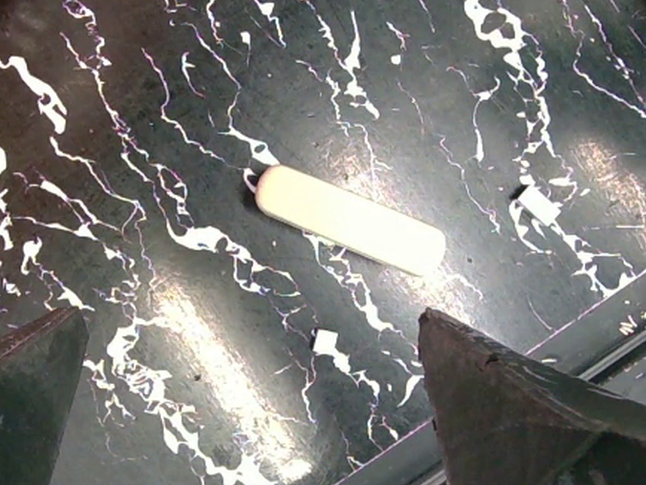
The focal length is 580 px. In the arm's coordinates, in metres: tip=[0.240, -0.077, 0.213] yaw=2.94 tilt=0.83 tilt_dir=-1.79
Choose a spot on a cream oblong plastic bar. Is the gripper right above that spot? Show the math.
Cream oblong plastic bar: at (293, 197)
Where the gripper would land: (244, 266)
Offset right in the picture ≈ 0.026 m
Offset up in the picture ≈ 0.040 m
Picture right, in the arm's axes = (cos(yaw), sin(yaw)) = (cos(2.94), sin(2.94)) = (-0.980, 0.200)
Picture up, in the arm's axes = (-sin(yaw), cos(yaw)) = (-0.200, -0.980)
Move = offset right × picture right + offset up × picture up = 0.026 × (-0.980, 0.200) + 0.040 × (-0.200, -0.980) = (-0.033, -0.034) m
New position = tip + move = (0.240, -0.077) + (-0.033, -0.034) = (0.207, -0.111) m
Length of the move = √((-0.033)² + (-0.034)²) = 0.047 m
Lined up (within 0.02 m)? 0.047 ≥ 0.02, so no
